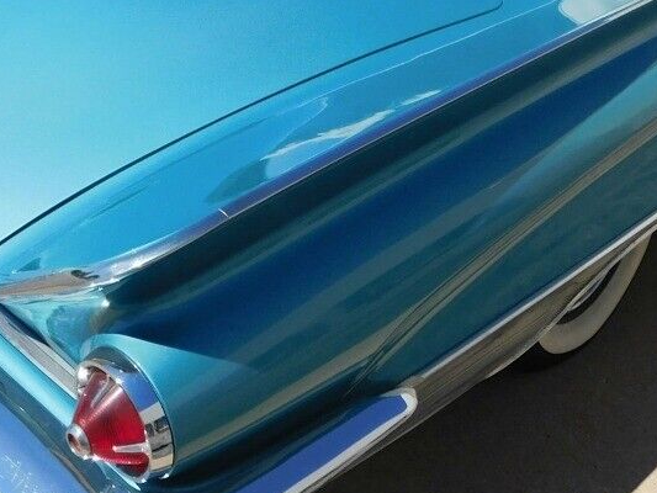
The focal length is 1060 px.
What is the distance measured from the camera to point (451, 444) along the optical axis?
2656mm

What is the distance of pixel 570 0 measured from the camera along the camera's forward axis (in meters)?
2.30

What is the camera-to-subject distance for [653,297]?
3110 mm

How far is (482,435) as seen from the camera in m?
2.68

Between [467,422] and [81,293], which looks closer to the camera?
[81,293]

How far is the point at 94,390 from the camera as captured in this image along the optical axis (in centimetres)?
172

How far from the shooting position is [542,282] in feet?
7.33

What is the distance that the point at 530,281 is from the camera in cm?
220

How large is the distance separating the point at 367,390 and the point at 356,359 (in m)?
0.09

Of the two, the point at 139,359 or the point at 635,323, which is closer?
the point at 139,359

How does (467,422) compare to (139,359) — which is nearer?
(139,359)

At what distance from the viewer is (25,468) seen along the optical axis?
186 centimetres

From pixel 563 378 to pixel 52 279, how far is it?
161cm

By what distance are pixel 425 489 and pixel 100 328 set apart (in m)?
1.11

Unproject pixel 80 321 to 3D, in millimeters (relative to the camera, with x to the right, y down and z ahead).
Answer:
(-395, 116, 1723)

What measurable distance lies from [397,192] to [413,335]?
0.88 ft

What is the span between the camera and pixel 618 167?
2.29 m

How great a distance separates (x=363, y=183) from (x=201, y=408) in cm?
48

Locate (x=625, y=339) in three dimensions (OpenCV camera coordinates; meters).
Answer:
(0.81, 0.25, 2.96)

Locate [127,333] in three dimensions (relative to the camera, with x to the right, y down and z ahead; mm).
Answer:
(-315, 133, 1696)

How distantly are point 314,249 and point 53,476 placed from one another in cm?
58
